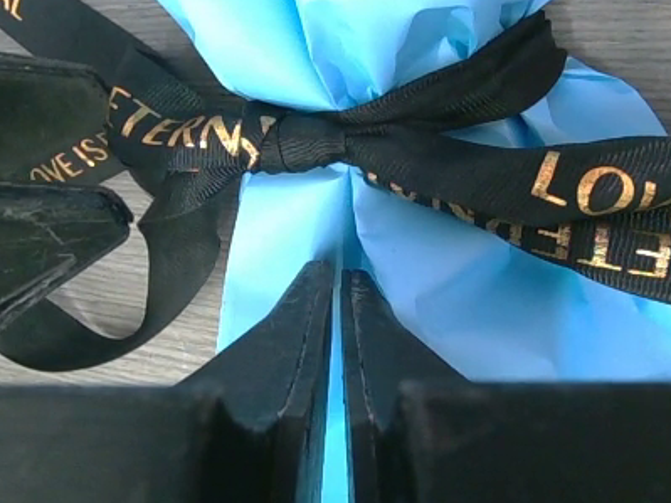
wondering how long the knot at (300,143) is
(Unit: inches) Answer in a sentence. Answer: Tip to tip, the knot at (300,143) measures about 0.7 inches.
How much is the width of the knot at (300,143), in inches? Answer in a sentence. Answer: The estimated width of the knot at (300,143) is 0.4 inches.
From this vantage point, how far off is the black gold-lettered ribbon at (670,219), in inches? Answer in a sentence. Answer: In camera coordinates, the black gold-lettered ribbon at (670,219) has a depth of 4.5 inches.
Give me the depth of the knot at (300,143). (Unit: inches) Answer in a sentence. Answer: The distance between the lens and the knot at (300,143) is 5.2 inches.
